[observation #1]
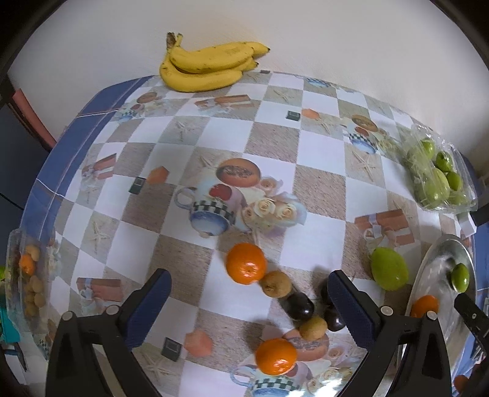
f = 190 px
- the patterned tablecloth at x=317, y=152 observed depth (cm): 23
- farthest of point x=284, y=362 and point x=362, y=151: point x=362, y=151
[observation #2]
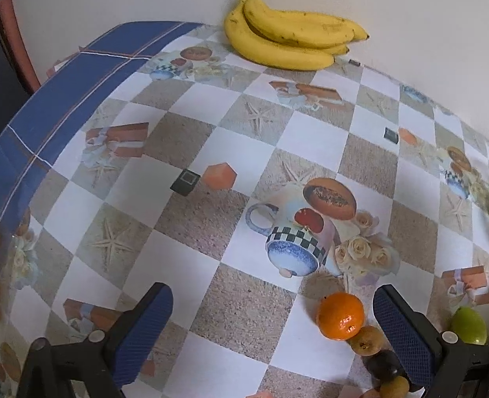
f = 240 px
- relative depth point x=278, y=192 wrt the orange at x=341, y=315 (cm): 7
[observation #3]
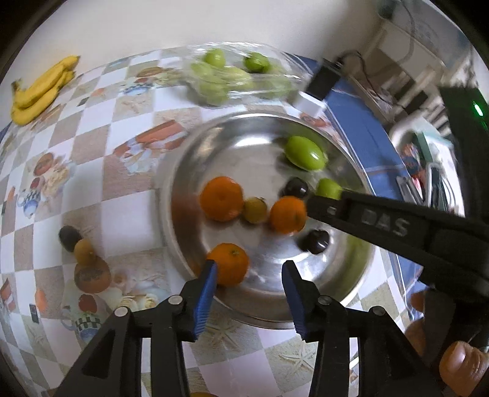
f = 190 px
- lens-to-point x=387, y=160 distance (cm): 30
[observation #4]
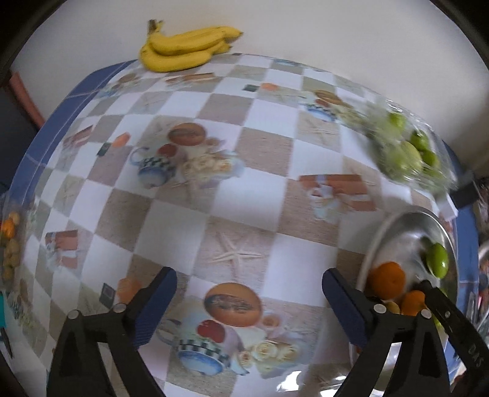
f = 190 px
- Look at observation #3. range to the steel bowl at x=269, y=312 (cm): 15
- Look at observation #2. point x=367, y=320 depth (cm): 17
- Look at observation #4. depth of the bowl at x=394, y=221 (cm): 16
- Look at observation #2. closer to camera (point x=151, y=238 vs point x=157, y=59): point x=151, y=238
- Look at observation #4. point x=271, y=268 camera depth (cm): 17
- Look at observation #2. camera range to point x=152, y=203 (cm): 21
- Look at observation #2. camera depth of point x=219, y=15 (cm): 36
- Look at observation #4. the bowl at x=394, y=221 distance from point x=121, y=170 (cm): 33
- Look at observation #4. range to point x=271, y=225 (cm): 18
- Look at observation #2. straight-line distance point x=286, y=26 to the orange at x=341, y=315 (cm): 34
